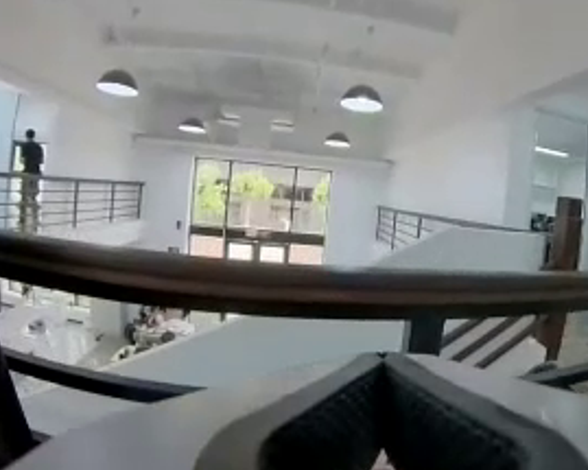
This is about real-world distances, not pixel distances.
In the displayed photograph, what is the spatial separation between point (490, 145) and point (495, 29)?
4.387ft

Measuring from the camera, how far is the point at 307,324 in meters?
1.934

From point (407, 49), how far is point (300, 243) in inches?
168.33

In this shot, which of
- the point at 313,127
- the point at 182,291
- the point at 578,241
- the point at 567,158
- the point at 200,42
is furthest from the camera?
the point at 313,127

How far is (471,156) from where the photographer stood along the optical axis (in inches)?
142.01

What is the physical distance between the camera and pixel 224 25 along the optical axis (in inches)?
172.51

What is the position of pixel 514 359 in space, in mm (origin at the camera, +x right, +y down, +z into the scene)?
(1619, 1013, 2092)

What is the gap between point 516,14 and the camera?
2296 millimetres

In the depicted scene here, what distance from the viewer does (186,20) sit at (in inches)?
170.09

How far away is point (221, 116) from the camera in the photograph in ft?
21.157

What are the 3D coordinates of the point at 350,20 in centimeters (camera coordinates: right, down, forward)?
(63.7, -284.2, 379.9)

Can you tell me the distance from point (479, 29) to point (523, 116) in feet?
4.179

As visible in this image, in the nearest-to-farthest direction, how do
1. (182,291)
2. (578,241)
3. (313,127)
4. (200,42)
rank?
(182,291) < (578,241) < (200,42) < (313,127)

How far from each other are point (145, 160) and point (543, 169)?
7295mm

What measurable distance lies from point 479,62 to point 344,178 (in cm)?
378.7

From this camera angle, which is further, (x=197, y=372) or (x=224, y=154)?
(x=224, y=154)

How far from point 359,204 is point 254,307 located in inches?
251.12

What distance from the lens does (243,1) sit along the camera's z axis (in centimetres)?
367.1

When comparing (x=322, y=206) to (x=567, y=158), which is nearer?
(x=567, y=158)

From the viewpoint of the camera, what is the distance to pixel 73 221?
5621mm

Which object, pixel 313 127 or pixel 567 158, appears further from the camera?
pixel 313 127

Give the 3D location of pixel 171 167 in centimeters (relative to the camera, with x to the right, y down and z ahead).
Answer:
(-259.2, -136.6, 691.0)

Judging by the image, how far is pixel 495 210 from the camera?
122.42 inches
